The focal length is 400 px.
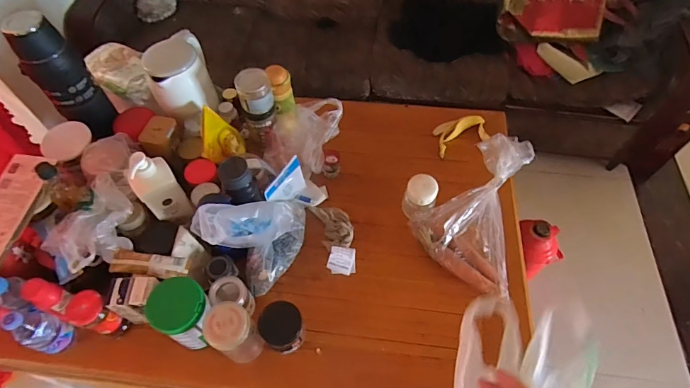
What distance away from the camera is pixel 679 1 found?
136.0cm

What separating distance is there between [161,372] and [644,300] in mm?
1605

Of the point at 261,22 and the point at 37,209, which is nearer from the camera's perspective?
the point at 37,209

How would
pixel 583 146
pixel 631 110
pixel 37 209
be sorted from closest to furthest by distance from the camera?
pixel 37 209
pixel 631 110
pixel 583 146

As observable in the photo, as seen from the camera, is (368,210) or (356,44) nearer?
(368,210)

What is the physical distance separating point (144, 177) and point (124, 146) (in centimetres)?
18.8

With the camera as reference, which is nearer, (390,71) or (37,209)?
(37,209)

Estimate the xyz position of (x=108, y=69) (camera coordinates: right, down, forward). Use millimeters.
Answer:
(-609, -322, 1036)

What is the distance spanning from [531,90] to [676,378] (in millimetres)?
1052

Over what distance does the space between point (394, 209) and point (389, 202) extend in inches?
1.11

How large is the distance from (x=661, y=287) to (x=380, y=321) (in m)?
1.21

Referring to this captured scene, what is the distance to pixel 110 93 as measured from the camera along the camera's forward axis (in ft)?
3.36

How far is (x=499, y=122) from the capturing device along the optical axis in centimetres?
114.9

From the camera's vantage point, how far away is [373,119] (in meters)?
1.18

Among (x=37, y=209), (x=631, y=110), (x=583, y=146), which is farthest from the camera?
(x=583, y=146)

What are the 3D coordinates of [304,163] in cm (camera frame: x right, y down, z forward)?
(-10.1, -7.6, 101.3)

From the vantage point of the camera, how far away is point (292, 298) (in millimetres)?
880

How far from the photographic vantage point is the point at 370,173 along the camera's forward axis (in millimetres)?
1115

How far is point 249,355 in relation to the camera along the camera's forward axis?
2.695ft

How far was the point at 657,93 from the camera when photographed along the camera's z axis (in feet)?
4.65

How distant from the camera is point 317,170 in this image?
1000 mm

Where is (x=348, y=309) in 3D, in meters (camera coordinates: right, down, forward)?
(0.007, 0.251, 0.876)

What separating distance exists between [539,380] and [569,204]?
148.3cm
